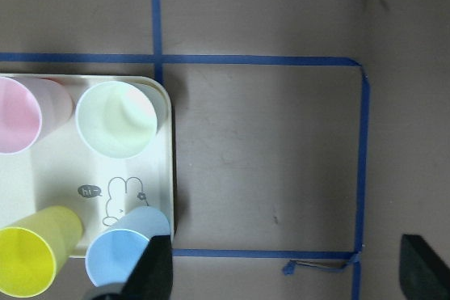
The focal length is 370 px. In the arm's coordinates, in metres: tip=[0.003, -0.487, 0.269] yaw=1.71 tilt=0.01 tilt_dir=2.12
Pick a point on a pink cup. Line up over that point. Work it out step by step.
Pink cup: at (31, 117)
Going straight down, the gripper lands at: (271, 129)
Error right in the image: about -0.274 m
Error up in the image: about 0.023 m
Image right, in the arm's axes = (cos(yaw), sin(yaw)) = (cos(1.71), sin(1.71)) = (-0.139, 0.990)
Image up, in the arm's axes = (-sin(yaw), cos(yaw)) = (-0.990, -0.139)
Move = error right * image right + error up * image up = -0.274 * (-0.139, 0.990) + 0.023 * (-0.990, -0.139) = (0.015, -0.274) m
Target = tip + move = (0.003, -0.487) + (0.015, -0.274) = (0.018, -0.761) m
Length of the move = sqrt(0.015^2 + (-0.274)^2) = 0.274 m
Lined up already (within 0.02 m)? 0.274 >= 0.02, so no
